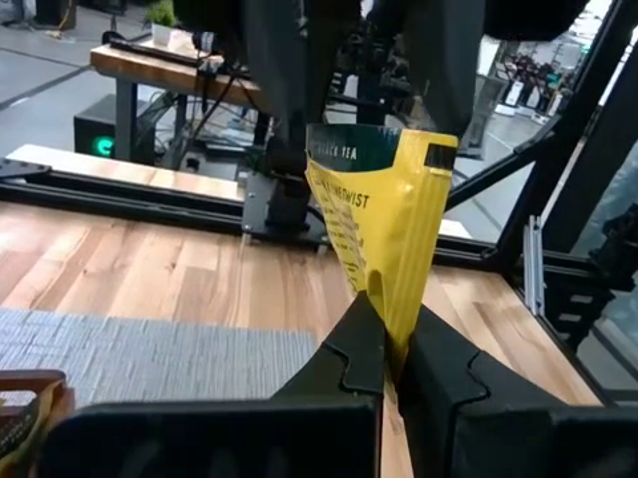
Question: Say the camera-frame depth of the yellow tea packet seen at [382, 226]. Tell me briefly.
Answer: Its depth is about 9.4 centimetres.

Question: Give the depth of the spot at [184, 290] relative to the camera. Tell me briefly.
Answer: Around 49.7 centimetres.

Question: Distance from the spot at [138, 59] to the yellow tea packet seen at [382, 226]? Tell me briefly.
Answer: ~174.6 centimetres

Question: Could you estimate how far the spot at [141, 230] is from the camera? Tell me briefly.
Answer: 58.6 centimetres or so.

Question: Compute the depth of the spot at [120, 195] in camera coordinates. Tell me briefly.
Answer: Looks like 63.3 centimetres.

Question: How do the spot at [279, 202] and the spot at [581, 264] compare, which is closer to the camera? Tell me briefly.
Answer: The spot at [279, 202], it seems.

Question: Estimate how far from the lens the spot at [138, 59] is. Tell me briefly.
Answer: Looks like 158.7 centimetres.

